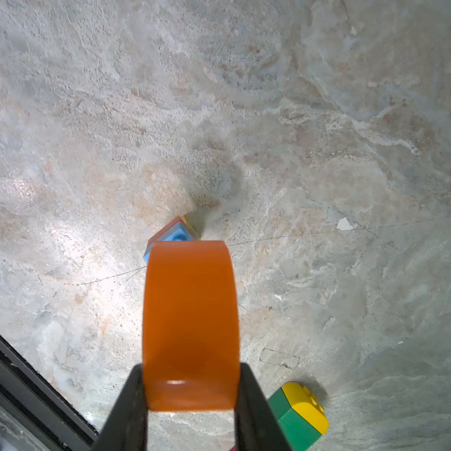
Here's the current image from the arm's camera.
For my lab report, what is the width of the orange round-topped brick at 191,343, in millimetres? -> 30 millimetres
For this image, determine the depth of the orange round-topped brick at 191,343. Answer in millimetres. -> 78 millimetres
